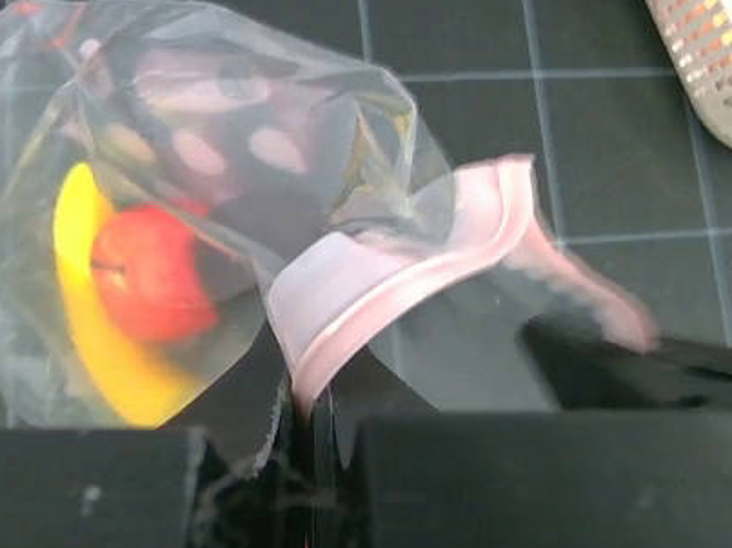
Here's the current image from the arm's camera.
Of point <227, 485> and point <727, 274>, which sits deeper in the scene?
point <727, 274>

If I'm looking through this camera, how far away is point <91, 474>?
3.3 cm

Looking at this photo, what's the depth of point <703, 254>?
45.6 cm

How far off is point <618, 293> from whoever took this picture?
44.1 cm

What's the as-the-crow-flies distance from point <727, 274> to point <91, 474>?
48.7 cm

